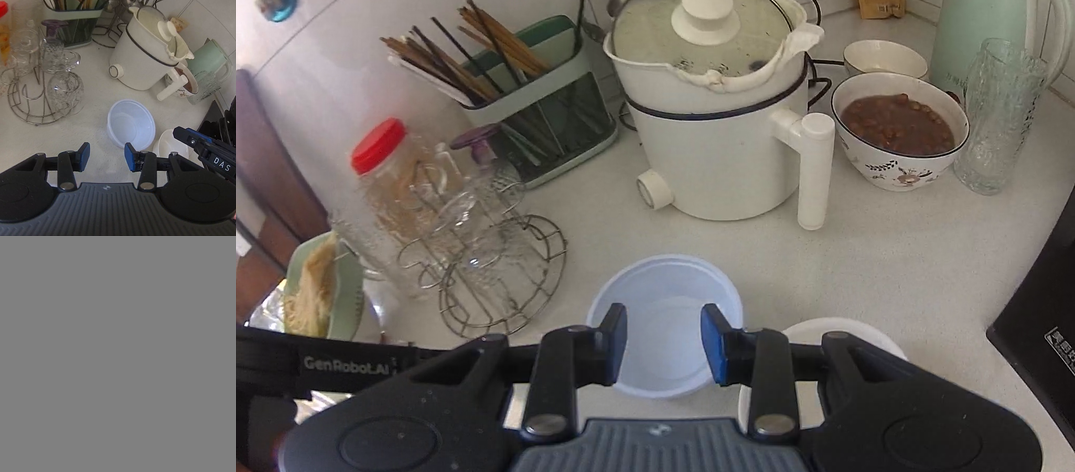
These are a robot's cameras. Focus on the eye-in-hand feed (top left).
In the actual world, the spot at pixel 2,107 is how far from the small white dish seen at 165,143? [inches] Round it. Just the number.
17
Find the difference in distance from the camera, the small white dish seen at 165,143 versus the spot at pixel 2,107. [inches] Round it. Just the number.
6
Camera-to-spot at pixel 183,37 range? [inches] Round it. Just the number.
28
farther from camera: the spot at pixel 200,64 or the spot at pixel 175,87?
spot at pixel 200,64
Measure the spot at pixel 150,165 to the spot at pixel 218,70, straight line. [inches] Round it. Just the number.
26
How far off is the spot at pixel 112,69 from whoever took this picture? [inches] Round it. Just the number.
14
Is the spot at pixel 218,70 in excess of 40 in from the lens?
No.
